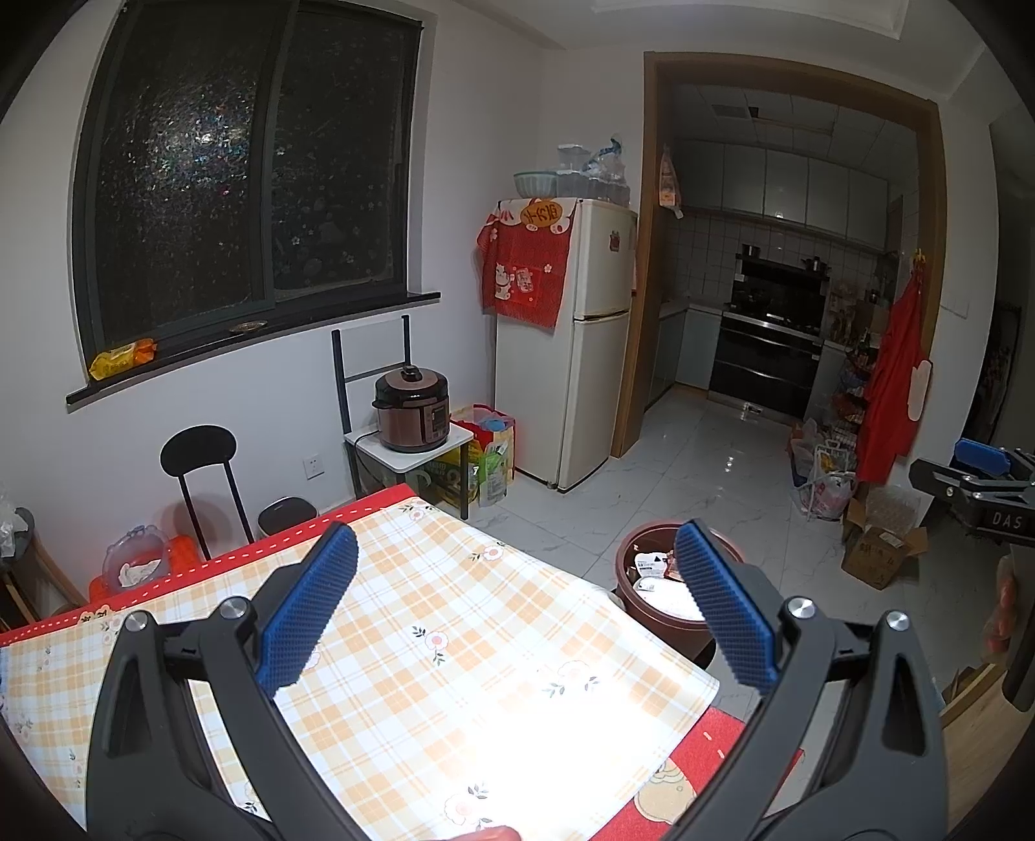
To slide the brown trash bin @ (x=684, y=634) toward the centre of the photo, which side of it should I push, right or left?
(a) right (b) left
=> a
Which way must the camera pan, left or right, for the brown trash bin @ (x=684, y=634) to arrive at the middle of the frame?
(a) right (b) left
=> a
